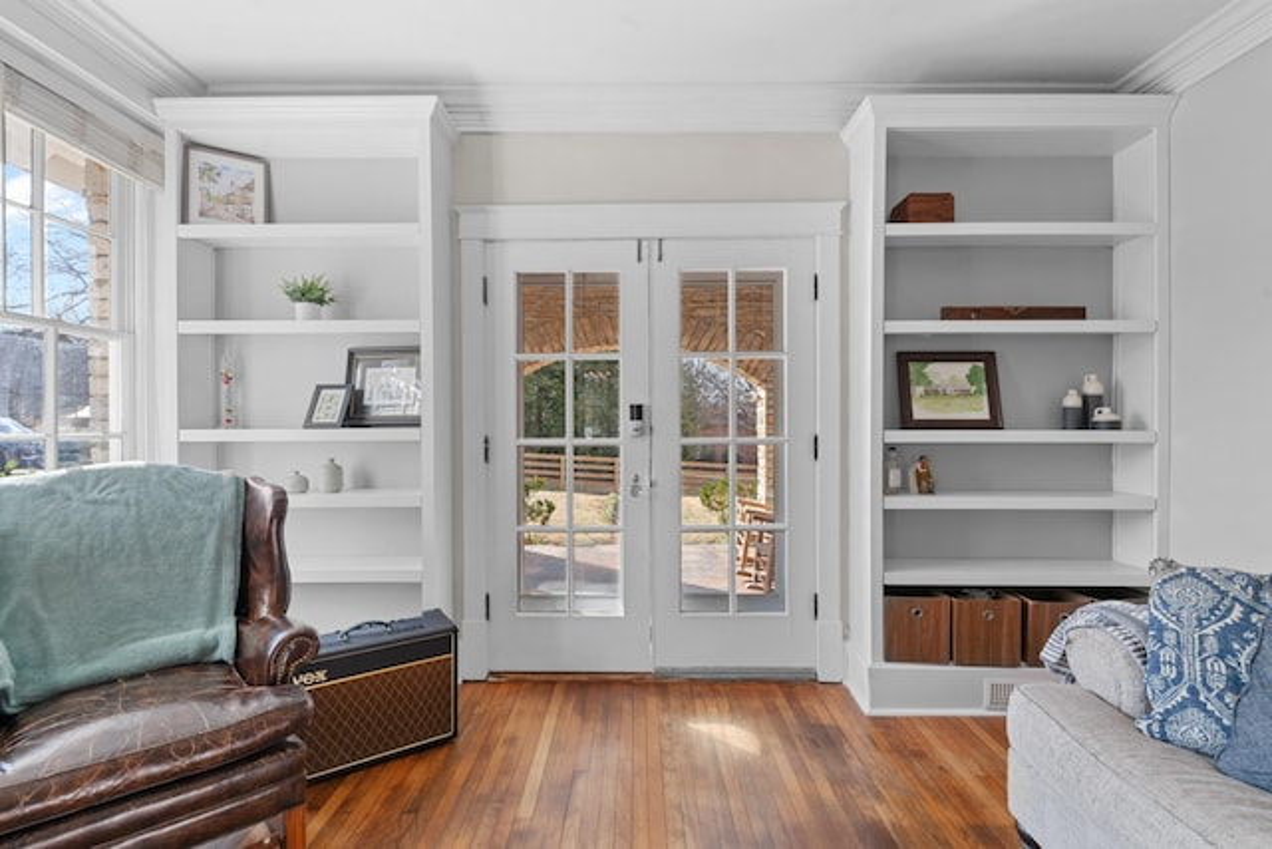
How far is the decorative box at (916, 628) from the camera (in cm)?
313.5
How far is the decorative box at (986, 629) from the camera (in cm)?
310.9
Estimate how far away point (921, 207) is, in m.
3.166
